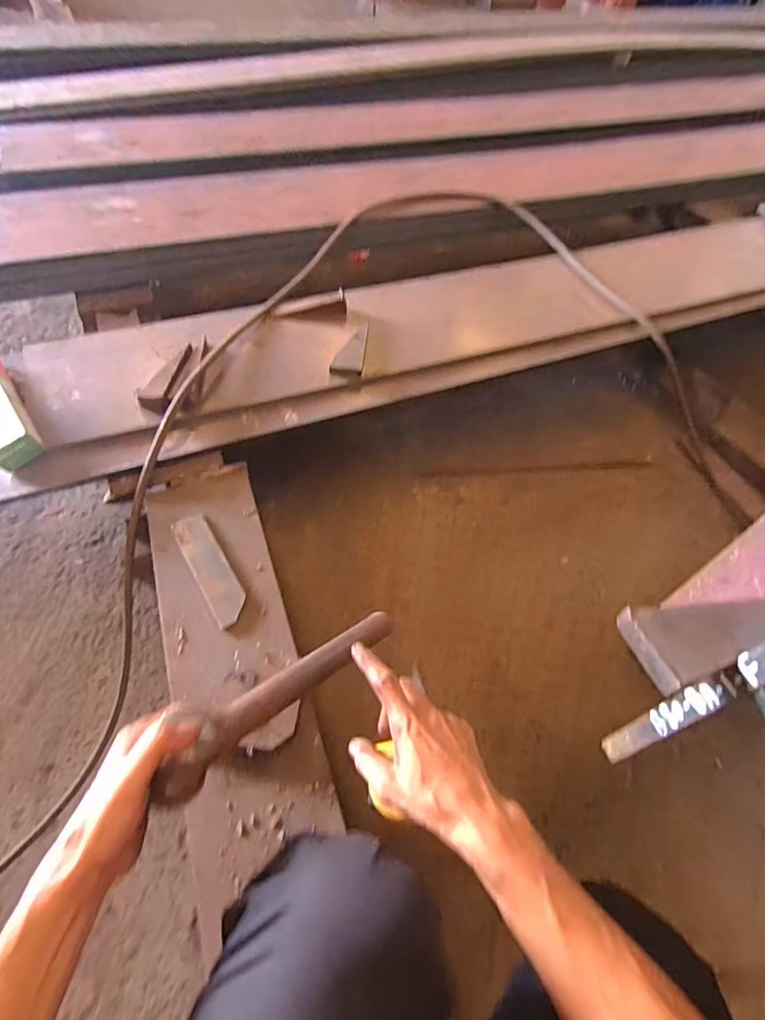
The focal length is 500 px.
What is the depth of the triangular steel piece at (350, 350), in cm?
120.0
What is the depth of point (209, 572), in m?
0.89
